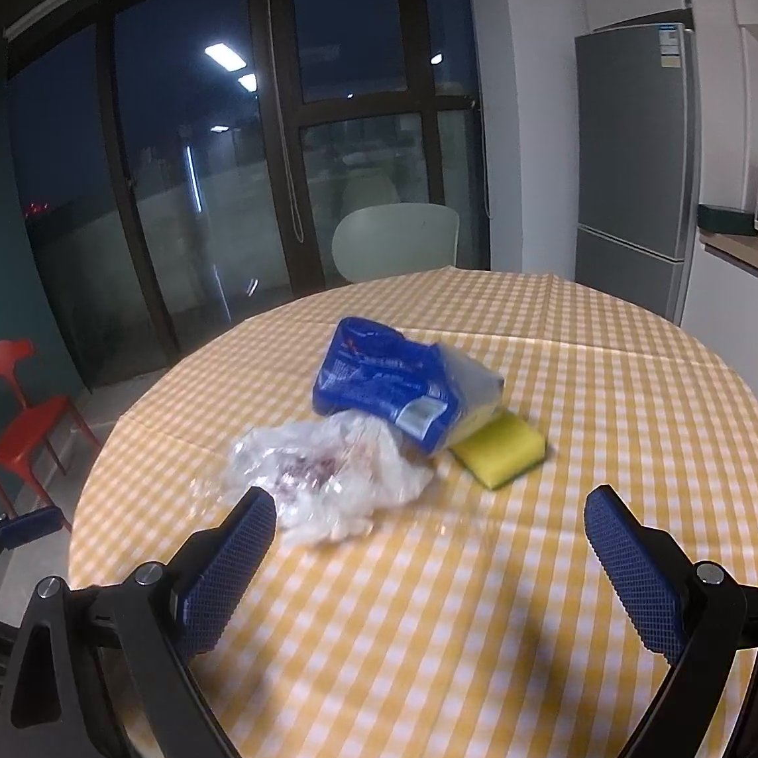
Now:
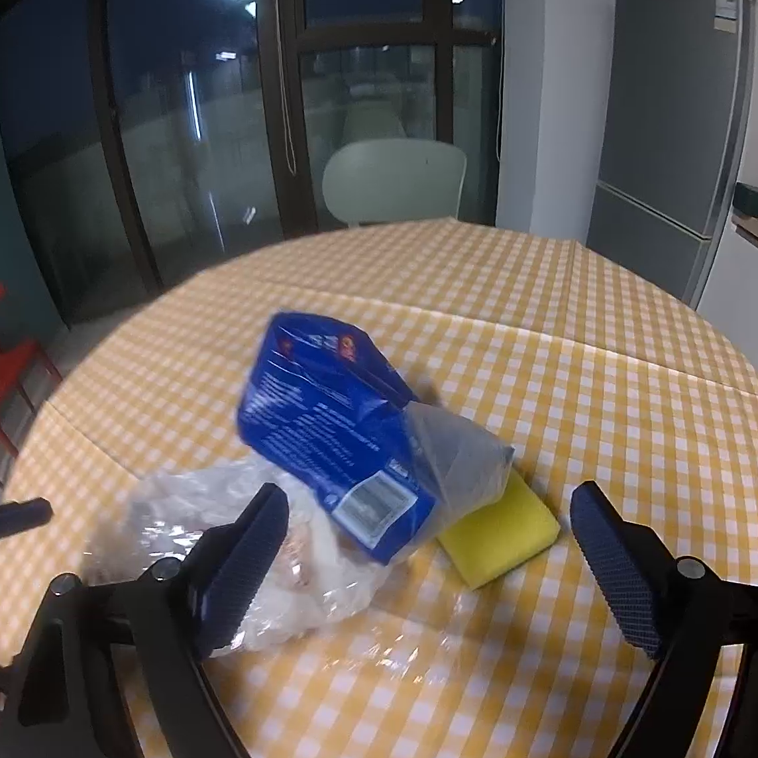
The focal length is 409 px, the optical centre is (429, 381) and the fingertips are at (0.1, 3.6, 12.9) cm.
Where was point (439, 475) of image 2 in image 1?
[460, 385]
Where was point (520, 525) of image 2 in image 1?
[519, 440]
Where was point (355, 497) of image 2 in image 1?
[408, 411]
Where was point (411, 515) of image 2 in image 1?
[444, 415]
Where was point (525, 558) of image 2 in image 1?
[526, 467]
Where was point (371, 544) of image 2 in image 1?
[421, 437]
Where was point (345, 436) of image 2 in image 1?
[397, 384]
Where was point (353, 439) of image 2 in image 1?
[403, 385]
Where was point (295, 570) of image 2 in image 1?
[367, 469]
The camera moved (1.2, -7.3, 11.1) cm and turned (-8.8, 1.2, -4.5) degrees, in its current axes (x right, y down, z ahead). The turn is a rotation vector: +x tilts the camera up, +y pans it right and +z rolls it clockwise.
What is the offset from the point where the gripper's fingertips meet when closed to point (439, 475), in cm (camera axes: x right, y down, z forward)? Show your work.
In image 1: (460, 385)
Lens distortion: small
Without the rotation = (460, 385) rotated by (8.8, -1.2, 4.5) degrees = (454, 324)
Parallax in y = 324 - 475 = -151 px
Pixels from centre = 324 - 381 = -57 px
Depth = (focal length * move down - pixels from centre * move ahead) / parallax = (409 * (-7.3) - (-57) * 11.1) / (-151) = (-2985.7 - (-632.7)) / (-151) = -2353 / (-151) = 15.6 cm
Right of the camera = (x - centre x) * depth / focal length = (439 - 429) * 15.6 / 409 = 0.4 cm
Down from the camera = (y - centre y) * depth / focal length = (475 - 381) * 15.6 / 409 = 3.6 cm
From the fingertips = (right, down, depth) - fingertips = (0.4, 3.6, 15.6) - (0.1, 3.6, 12.9) = (0.3, 0.0, 2.7) cm
Between the fingers? no
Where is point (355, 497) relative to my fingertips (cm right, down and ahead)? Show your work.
In image 1: (408, 411)
Lens distortion: small
Without the rotation = (408, 411) rotated by (8.8, -1.2, 4.5) degrees = (400, 346)
Parallax in y = 346 - 497 = -151 px
Pixels from centre = 346 - 381 = -35 px
Depth = (focal length * move down - pixels from centre * move ahead) / parallax = (409 * (-7.3) - (-35) * 11.1) / (-151) = (-2985.7 - (-388.5)) / (-151) = -2597.2 / (-151) = 17.2 cm
Right of the camera: about -3.2 cm
Down from the camera: about 5.1 cm
From the fingertips = (right, down, depth) - fingertips = (-3.2, 5.1, 17.2) - (0.1, 3.6, 12.9) = (-3.3, 1.5, 4.3) cm
Between the fingers? no
